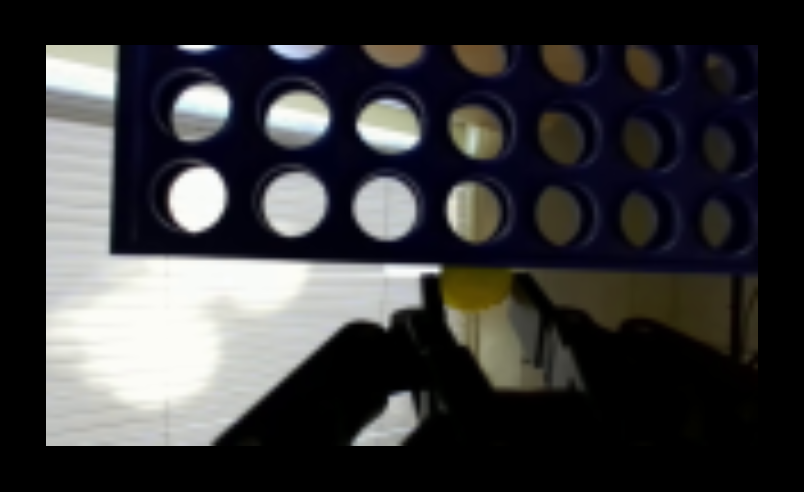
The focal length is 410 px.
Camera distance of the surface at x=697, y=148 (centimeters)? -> 16.9
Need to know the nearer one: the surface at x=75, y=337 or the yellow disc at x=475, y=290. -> yellow disc at x=475, y=290
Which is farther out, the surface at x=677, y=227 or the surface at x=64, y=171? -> surface at x=64, y=171
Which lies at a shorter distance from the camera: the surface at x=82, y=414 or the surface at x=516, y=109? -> surface at x=516, y=109
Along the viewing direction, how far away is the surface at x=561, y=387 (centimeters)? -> 11.0
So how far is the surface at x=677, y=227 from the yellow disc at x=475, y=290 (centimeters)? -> 8.9
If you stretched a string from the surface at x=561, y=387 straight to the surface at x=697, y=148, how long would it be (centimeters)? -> 12.7
